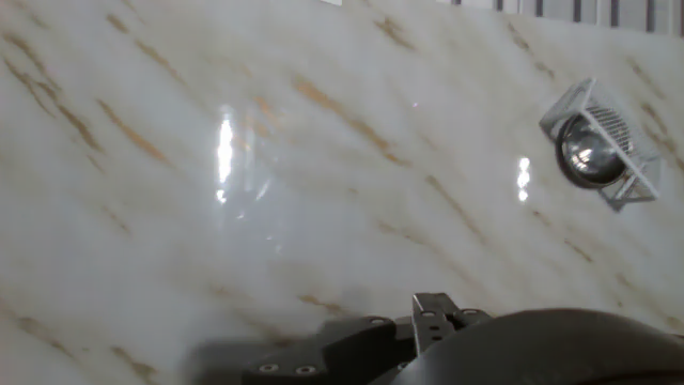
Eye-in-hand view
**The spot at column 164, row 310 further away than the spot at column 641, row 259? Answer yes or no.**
No.

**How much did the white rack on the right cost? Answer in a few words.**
Can't tell from the photo

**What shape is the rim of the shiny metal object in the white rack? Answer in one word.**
Round

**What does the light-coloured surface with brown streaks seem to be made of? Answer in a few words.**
Marble or a marble-look material

